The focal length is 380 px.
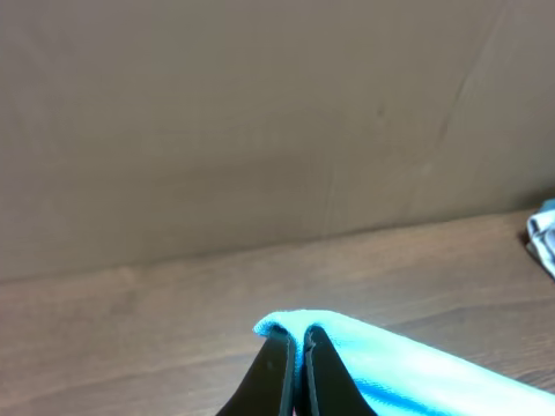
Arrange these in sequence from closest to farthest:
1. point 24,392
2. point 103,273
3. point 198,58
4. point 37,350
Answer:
point 198,58 < point 24,392 < point 37,350 < point 103,273

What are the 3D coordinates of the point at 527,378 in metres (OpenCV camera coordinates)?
(0.319, 0.217, 0.454)

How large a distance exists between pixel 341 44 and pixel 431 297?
14.92 inches

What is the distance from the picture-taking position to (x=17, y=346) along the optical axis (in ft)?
1.634

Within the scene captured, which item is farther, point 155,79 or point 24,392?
point 24,392

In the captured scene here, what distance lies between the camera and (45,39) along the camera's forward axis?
29.4cm

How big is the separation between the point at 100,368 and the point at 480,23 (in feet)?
1.893

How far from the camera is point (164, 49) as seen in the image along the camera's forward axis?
0.315 meters

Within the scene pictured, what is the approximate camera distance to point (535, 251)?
1.857ft

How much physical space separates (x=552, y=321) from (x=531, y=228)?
14.4 centimetres

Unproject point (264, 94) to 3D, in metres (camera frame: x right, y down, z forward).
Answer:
(-0.012, -0.111, 0.367)

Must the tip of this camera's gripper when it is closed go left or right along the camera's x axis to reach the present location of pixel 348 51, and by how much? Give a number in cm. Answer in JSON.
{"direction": "right", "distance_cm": 6.2}

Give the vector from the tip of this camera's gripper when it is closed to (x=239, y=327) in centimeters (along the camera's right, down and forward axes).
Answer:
(-5.5, 12.7, 41.4)

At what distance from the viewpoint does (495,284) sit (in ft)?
1.783

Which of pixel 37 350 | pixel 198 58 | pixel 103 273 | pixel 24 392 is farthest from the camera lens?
pixel 103 273

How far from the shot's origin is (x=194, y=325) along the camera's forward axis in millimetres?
513

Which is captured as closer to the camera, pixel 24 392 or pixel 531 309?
pixel 24 392

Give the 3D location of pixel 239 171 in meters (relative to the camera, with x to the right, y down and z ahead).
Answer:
(-0.043, -0.043, 0.449)

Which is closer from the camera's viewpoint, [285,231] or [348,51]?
[348,51]

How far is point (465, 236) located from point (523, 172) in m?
0.133

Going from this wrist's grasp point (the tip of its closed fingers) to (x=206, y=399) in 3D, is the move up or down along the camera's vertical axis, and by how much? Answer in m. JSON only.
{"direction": "down", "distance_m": 0.194}

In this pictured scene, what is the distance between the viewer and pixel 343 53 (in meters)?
0.348

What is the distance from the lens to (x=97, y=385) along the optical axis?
46.4cm

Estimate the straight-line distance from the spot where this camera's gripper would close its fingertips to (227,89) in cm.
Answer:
30.4

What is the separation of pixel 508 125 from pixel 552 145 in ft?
0.376

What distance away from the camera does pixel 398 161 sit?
49.0 centimetres

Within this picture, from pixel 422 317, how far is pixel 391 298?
0.049 metres
